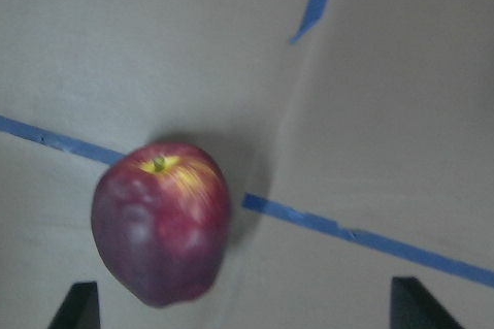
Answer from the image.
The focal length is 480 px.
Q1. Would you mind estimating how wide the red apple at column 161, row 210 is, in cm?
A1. Best guess: 7.4 cm.

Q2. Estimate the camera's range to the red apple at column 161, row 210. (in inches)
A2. I'd say 9.5 in.

